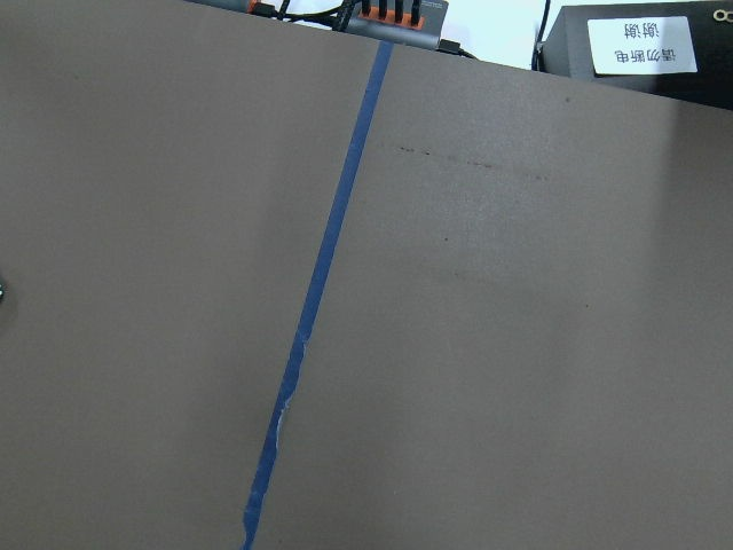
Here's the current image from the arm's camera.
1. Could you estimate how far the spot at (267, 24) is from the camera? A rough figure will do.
Approximately 40 cm.
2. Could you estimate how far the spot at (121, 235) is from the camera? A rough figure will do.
Approximately 37 cm.
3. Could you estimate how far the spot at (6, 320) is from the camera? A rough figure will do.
Approximately 36 cm.
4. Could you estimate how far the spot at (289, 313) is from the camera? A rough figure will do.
Approximately 35 cm.
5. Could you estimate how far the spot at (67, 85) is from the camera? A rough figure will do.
Approximately 39 cm.
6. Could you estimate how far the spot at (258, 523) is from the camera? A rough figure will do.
Approximately 33 cm.
